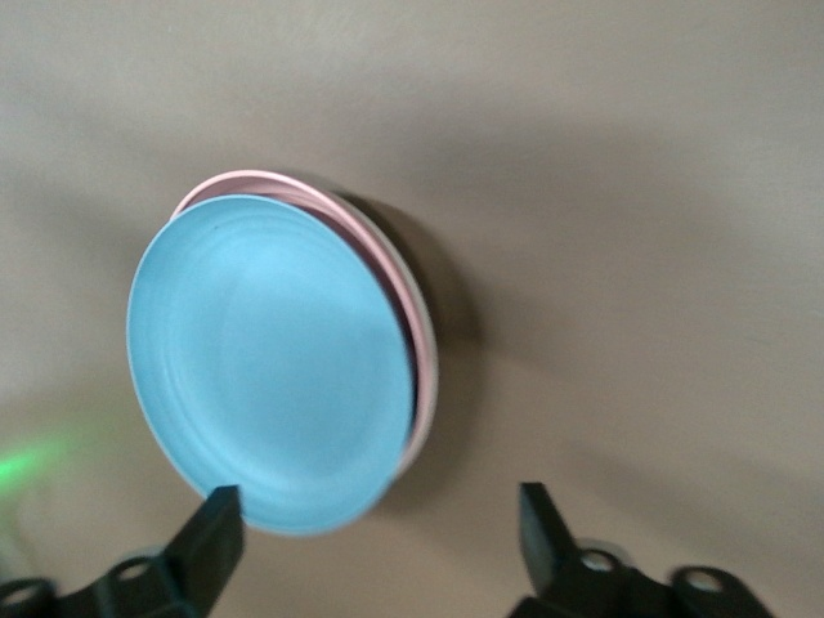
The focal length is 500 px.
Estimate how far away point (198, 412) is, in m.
0.330
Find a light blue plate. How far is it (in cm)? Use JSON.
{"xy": [273, 379], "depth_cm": 30.3}
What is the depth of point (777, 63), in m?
0.182
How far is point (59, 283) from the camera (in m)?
0.429
